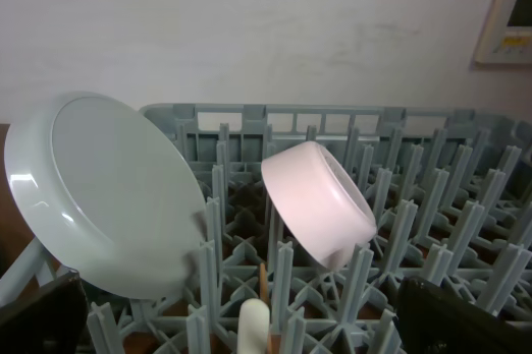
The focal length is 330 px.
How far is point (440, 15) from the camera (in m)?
0.522
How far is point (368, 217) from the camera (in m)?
0.269
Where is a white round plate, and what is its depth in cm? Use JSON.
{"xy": [109, 199], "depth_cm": 21.9}
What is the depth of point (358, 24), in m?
0.536
